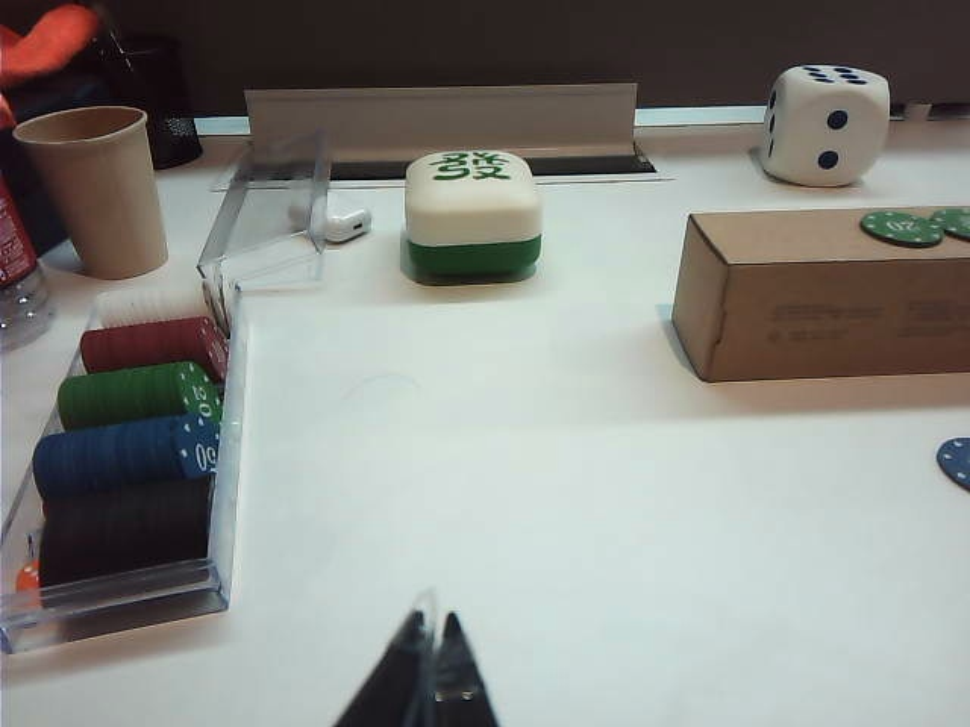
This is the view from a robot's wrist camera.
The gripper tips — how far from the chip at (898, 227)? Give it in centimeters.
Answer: Around 34.8 cm, I'd say.
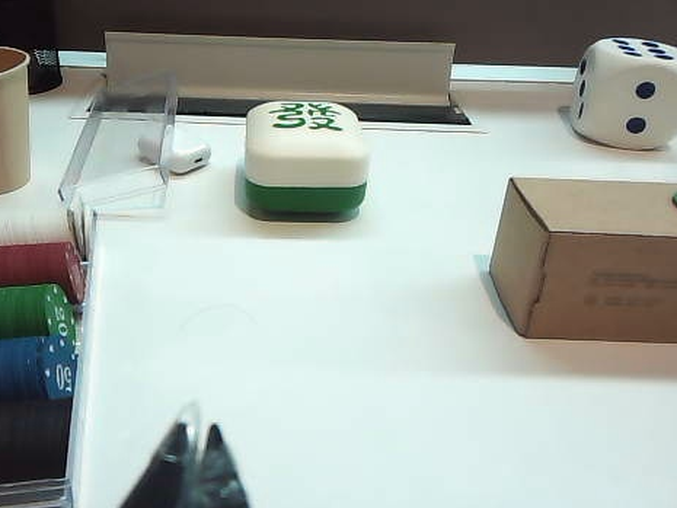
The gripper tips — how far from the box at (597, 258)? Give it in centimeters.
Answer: Around 30.8 cm, I'd say.
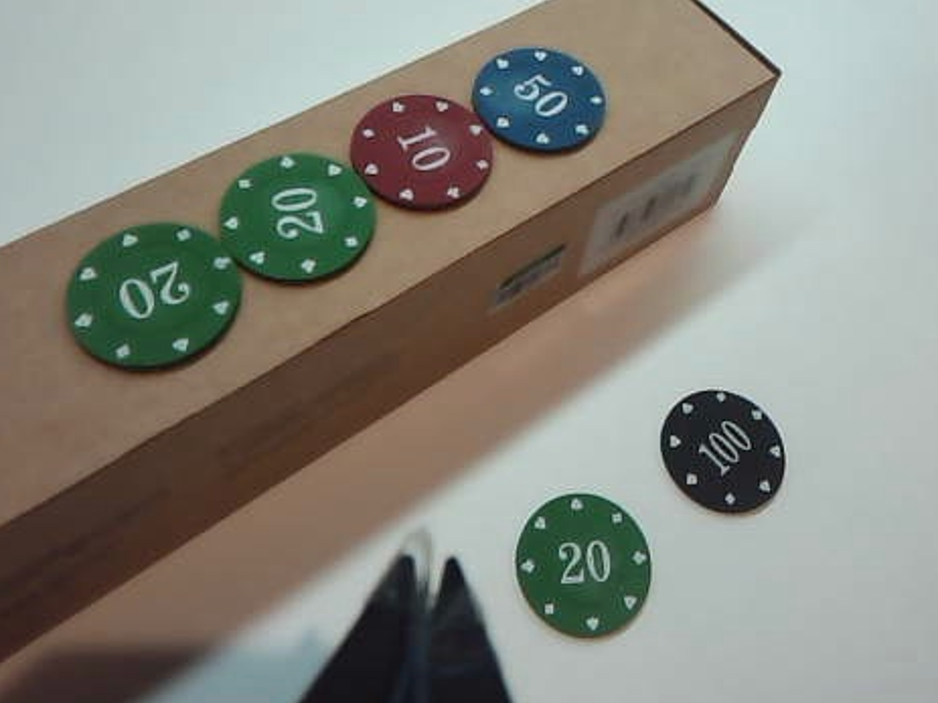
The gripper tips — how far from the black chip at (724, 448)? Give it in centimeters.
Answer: Around 20.8 cm, I'd say.
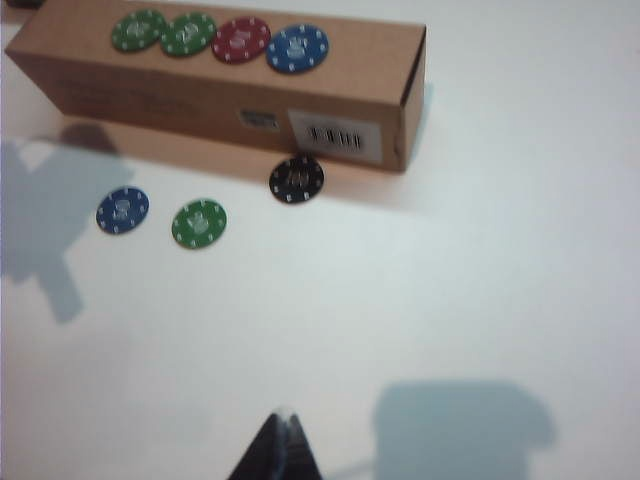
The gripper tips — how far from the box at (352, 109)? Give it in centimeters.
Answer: Around 20.5 cm, I'd say.
